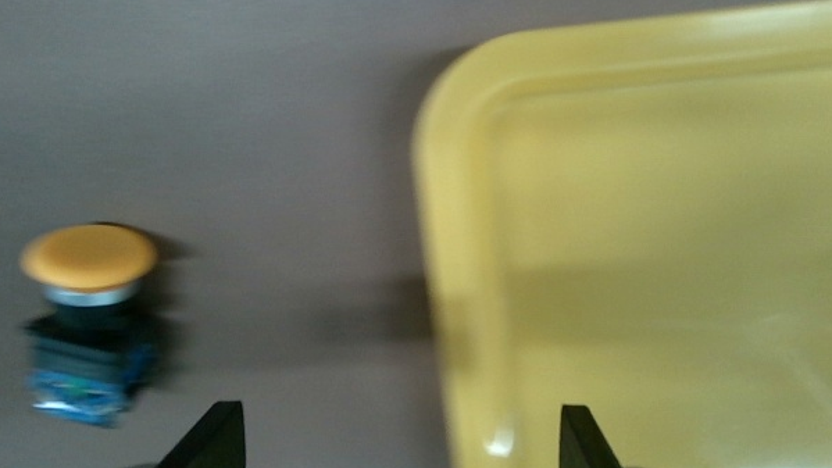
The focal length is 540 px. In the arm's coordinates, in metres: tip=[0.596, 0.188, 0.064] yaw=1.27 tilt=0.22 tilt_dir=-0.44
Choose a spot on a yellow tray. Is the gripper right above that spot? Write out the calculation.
Yellow tray: at (652, 193)
Spot straight below the gripper: (421, 313)
Offset right in the picture ≈ 0.090 m
Offset up in the picture ≈ 0.052 m
Picture right, in the arm's axes = (cos(yaw), sin(yaw)) = (cos(1.27), sin(1.27)) = (0.296, 0.955)
Picture up, in the arm's axes = (-sin(yaw), cos(yaw)) = (-0.955, 0.296)
Move = offset right × picture right + offset up × picture up = 0.090 × (0.296, 0.955) + 0.052 × (-0.955, 0.296) = (-0.023, 0.101) m
Goal = tip + move = (0.596, 0.188) + (-0.023, 0.101) = (0.573, 0.289) m
Distance to move = √((-0.023)² + 0.101²) = 0.104 m
Lined up (within 0.02 m)? 0.104 ≥ 0.02, so no
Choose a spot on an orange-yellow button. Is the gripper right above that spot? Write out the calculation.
Orange-yellow button: at (86, 258)
Spot straight below the gripper: (421, 313)
Offset right in the picture ≈ -0.122 m
Offset up in the picture ≈ 0.033 m
Picture right, in the arm's axes = (cos(yaw), sin(yaw)) = (cos(1.27), sin(1.27)) = (0.296, 0.955)
Picture up, in the arm's axes = (-sin(yaw), cos(yaw)) = (-0.955, 0.296)
Move = offset right × picture right + offset up × picture up = -0.122 × (0.296, 0.955) + 0.033 × (-0.955, 0.296) = (-0.068, -0.107) m
Goal = tip + move = (0.596, 0.188) + (-0.068, -0.107) = (0.528, 0.081) m
Distance to move = √((-0.068)² + (-0.107)²) = 0.127 m
Lined up (within 0.02 m)? 0.127 ≥ 0.02, so no
